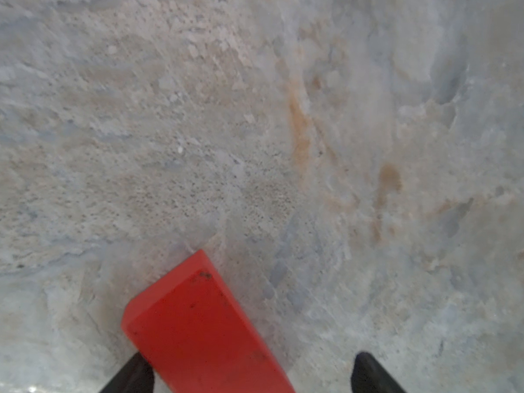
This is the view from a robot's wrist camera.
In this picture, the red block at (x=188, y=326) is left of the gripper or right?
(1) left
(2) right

1

